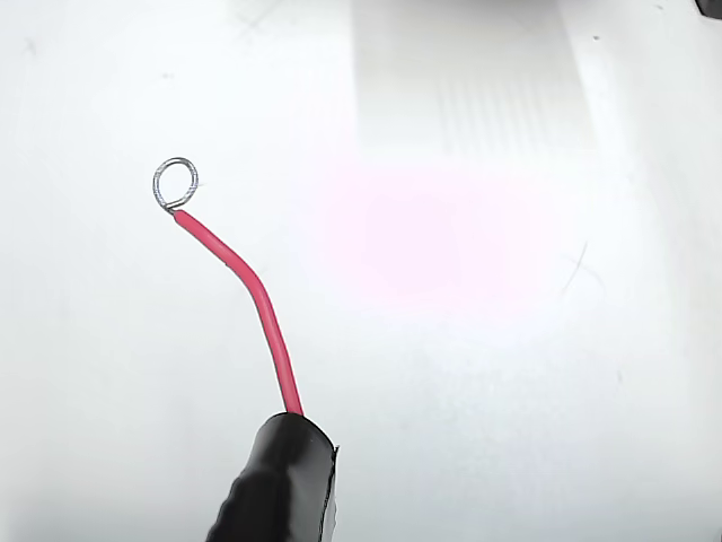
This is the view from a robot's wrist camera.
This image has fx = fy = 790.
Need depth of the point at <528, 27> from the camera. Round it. 31cm
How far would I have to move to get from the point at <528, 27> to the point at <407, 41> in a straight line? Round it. 5cm
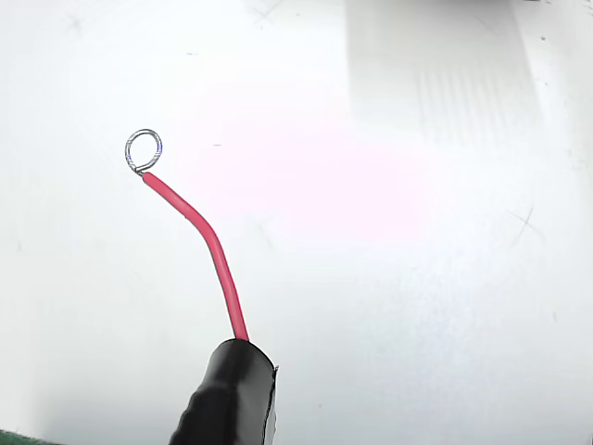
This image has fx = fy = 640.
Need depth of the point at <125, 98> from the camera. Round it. 29cm
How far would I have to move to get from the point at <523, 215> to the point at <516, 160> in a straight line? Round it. 3cm
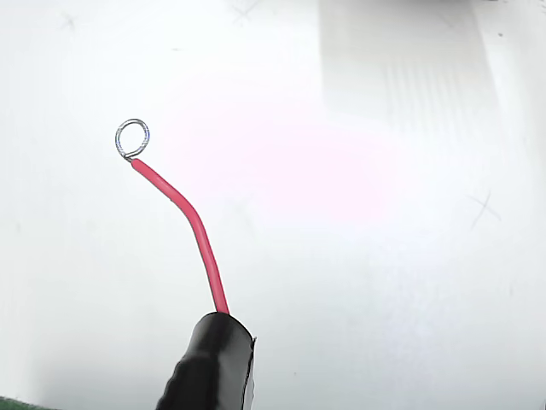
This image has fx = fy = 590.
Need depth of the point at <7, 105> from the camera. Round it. 29cm
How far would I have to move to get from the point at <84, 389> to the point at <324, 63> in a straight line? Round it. 19cm
